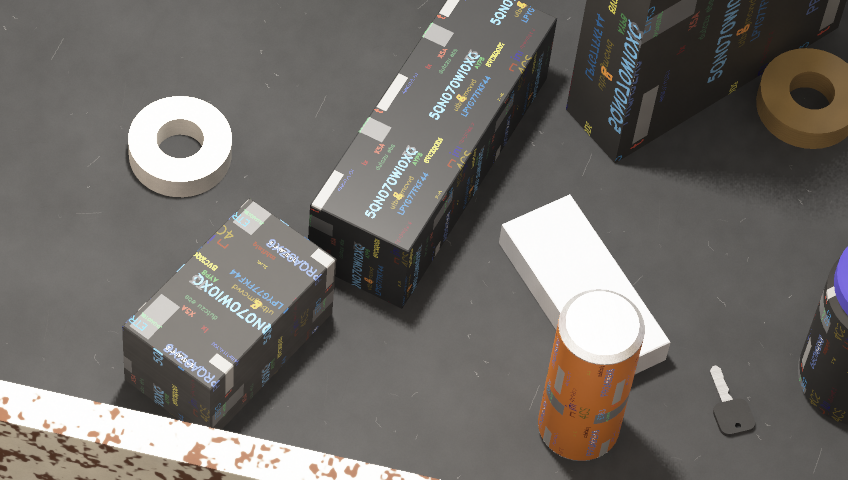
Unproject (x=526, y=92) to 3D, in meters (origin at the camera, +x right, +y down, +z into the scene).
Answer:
(0.070, -0.100, 1.970)

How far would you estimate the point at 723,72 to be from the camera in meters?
1.984

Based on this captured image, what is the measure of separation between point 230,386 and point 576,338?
0.226 meters

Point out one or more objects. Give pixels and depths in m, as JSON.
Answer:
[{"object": "can", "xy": [590, 374], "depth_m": 1.759}]

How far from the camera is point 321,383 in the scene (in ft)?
6.155

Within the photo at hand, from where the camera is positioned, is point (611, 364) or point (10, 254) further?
point (10, 254)

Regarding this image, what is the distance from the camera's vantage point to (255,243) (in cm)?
184.7

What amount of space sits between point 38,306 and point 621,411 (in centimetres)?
38.9

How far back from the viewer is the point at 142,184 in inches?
76.69

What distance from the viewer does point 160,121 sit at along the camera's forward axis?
1.953 meters

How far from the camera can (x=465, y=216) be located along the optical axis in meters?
1.951

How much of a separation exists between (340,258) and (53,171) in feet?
0.688

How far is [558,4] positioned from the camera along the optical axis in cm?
205.1

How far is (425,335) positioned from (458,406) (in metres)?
0.057

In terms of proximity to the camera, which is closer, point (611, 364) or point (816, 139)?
point (611, 364)

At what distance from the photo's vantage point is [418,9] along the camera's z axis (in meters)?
2.041

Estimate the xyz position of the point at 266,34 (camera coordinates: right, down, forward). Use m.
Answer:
(-0.110, -0.144, 2.020)

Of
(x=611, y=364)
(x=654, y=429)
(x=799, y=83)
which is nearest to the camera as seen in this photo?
(x=611, y=364)
